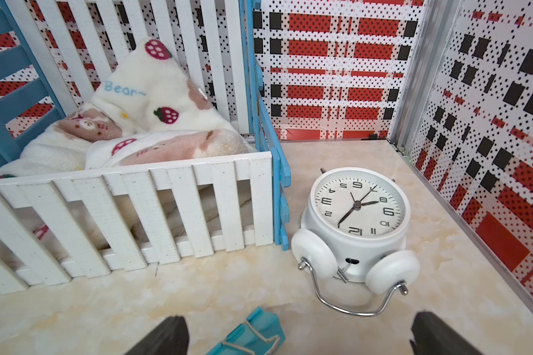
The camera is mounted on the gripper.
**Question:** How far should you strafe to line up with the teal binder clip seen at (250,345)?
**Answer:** 3.4 cm to the left

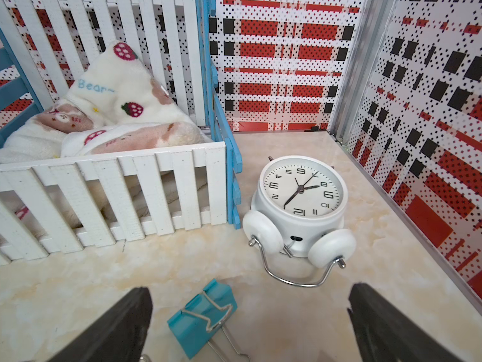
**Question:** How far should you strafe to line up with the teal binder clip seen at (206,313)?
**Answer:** 3.4 cm to the left

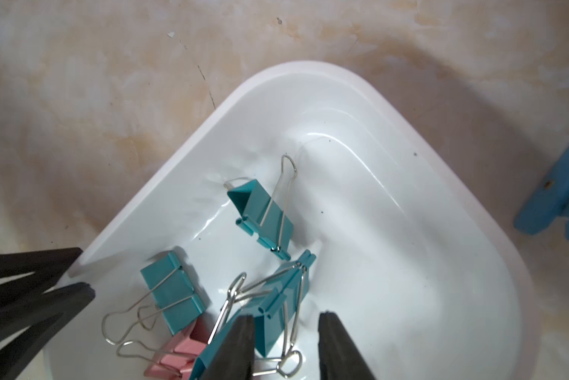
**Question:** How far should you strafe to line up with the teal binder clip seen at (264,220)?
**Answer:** 1.2 cm to the left

